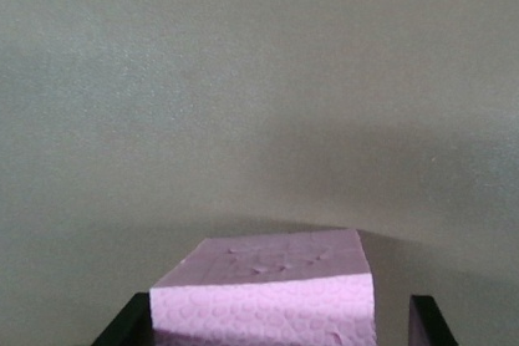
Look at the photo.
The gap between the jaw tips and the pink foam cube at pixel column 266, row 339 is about 0.037m.
